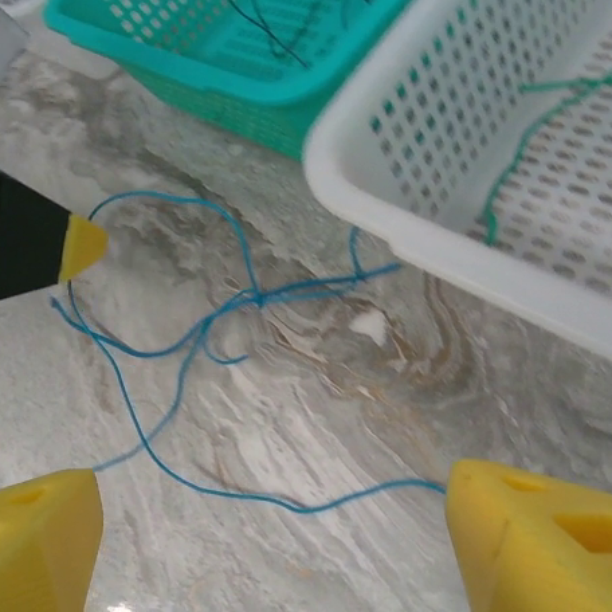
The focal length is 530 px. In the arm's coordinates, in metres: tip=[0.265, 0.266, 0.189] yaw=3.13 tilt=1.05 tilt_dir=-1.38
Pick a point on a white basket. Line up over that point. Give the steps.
White basket: pixel (591, 259)
Spot straight below the gripper: (399, 567)
Error right in the image ≈ 0.115 m
Error up in the image ≈ 0.129 m
Image right, in the arm's axes = (cos(yaw), sin(yaw)) = (cos(3.13), sin(3.13)) = (-1.000, 0.012)
Image up, in the arm's axes = (-sin(yaw), cos(yaw)) = (-0.012, -1.000)
Move = error right × image right + error up × image up = 0.115 × (-1.000, 0.012) + 0.129 × (-0.012, -1.000) = (-0.117, -0.128) m
Goal = tip + move = (0.265, 0.266) + (-0.117, -0.128) = (0.148, 0.138) m
Distance to move = √((-0.117)² + (-0.128)²) = 0.173 m
Lined up already (within 0.02 m)? 0.173 ≥ 0.02, so no
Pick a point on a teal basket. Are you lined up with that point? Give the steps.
Teal basket: pixel (167, 22)
Spot straight below the gripper: (399, 567)
Error right in the image ≈ -0.122 m
Error up in the image ≈ 0.397 m
Image right, in the arm's axes = (cos(yaw), sin(yaw)) = (cos(3.13), sin(3.13)) = (-1.000, 0.012)
Image up, in the arm's axes = (-sin(yaw), cos(yaw)) = (-0.012, -1.000)
Move = error right × image right + error up × image up = -0.122 × (-1.000, 0.012) + 0.397 × (-0.012, -1.000) = (0.117, -0.398) m
Goal = tip + move = (0.265, 0.266) + (0.117, -0.398) = (0.382, -0.132) m
Distance to move = √(0.117² + (-0.398)²) = 0.415 m
Lined up (within 0.02 m)? 0.415 ≥ 0.02, so no
